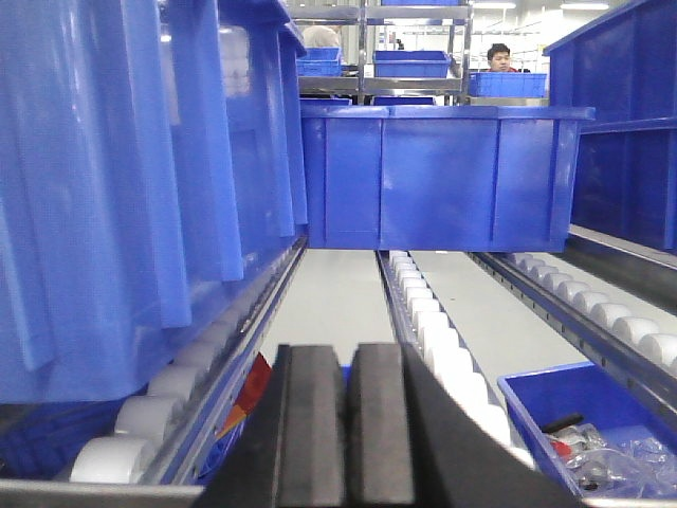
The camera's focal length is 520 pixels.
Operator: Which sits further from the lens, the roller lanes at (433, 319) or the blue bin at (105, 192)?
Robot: roller lanes
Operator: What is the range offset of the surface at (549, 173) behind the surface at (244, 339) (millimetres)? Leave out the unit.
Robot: 229
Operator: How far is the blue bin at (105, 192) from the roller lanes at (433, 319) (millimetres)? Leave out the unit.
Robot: 258
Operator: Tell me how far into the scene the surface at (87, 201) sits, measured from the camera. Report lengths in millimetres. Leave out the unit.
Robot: 189
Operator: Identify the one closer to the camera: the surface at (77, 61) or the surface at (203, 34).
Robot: surface at (77, 61)
